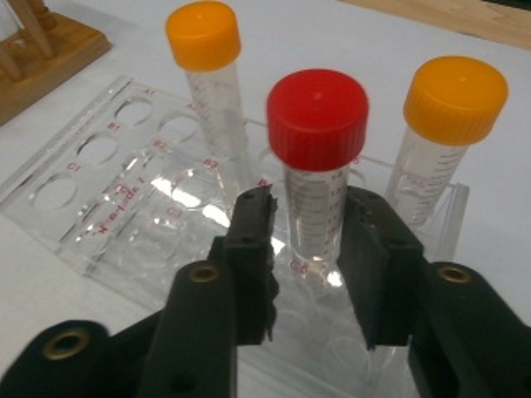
Q: Please state how far the orange-capped tube near (458, 92) has to travel left/right, up/down and forward/back, in directions relative to the camera, to get to the red cap near (317, 100).
A. 3.3 cm to the left, 0.6 cm down, 1.4 cm back
B. 3.3 cm to the right, 0.6 cm down, 1.4 cm back
A: A. 3.3 cm to the left, 0.6 cm down, 1.4 cm back
Q: Is the 0.71 cm opening of the gripper too small for the red cap near (317, 100)?
A. No
B. Yes
A: B. Yes
